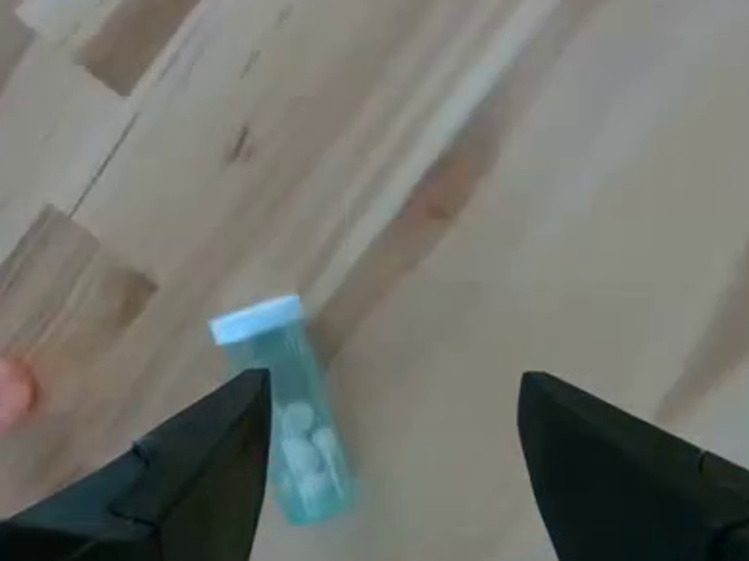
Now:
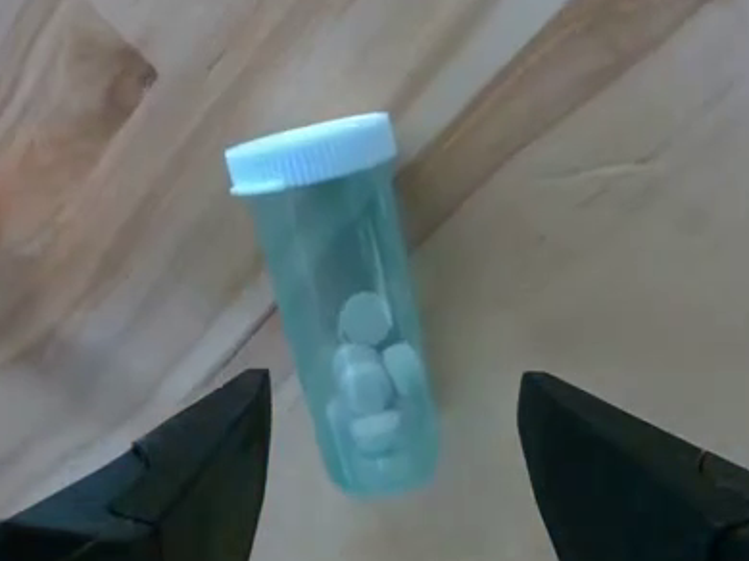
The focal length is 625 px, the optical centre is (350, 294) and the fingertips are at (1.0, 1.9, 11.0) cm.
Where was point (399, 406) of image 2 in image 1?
[326, 469]
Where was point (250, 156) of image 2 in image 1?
[224, 323]
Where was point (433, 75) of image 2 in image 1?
[319, 272]
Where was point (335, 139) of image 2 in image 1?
[273, 310]
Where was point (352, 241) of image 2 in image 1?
[287, 366]
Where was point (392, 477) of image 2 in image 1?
[328, 514]
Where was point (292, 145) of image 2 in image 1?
[247, 315]
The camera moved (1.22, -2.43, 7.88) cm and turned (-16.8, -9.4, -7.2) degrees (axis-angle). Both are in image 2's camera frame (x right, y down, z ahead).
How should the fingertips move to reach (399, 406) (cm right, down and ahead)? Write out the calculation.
Match in image 1: (326, 469)
Lens distortion: small
Corrected for the turn = (326, 469) rotated by (16.8, 9.4, 7.2) degrees = (419, 284)
Parallax in y = 284 − 406 = -122 px
Pixels from centre = 284 − 294 = -10 px
Depth = (focal length × move down − pixels from centre × move ahead) / parallax = (625 × (-2.43) − (-10) × 7.88) / (-122) = (-1518.75 − (-78.8)) / (-122) = -1439.95 / (-122) = 11.8 cm
Right of the camera = (x − centre x) × depth / focal length = (399 − 350) × 11.8 / 625 = 0.9 cm
Down from the camera = (y − centre y) × depth / focal length = (406 − 294) × 11.8 / 625 = 2.1 cm
Offset = (right, down, depth) − fingertips = (0.9, 2.1, 11.8) − (1.0, 1.9, 11.0) = (-0.1, 0.2, 0.8) cm
Between the fingers? maybe
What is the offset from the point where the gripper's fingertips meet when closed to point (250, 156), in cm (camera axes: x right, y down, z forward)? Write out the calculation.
Match in image 1: (224, 323)
Lens distortion: small
Corrected for the turn = (224, 323) rotated by (16.8, 9.4, 7.2) degrees = (335, 128)
Parallax in x = 335 − 250 = 85 px
Pixels from centre = 335 − 350 = -15 px
Depth = (focal length × move right − pixels from centre × move ahead) / parallax = (625 × 1.22 − (-15) × 7.88) / 85 = (762.5 − (-118.2)) / 85 = 880.7 / 85 = 10.4 cm
Right of the camera = (x − centre x) × depth / focal length = (250 − 350) × 10.4 / 625 = -1.7 cm
Down from the camera = (y − centre y) × depth / focal length = (156 − 294) × 10.4 / 625 = -2.3 cm
Offset = (right, down, depth) − fingertips = (-1.7, -2.3, 10.4) − (1.0, 1.9, 11.0) = (-2.7, -4.2, -0.6) cm
Between the fingers? no
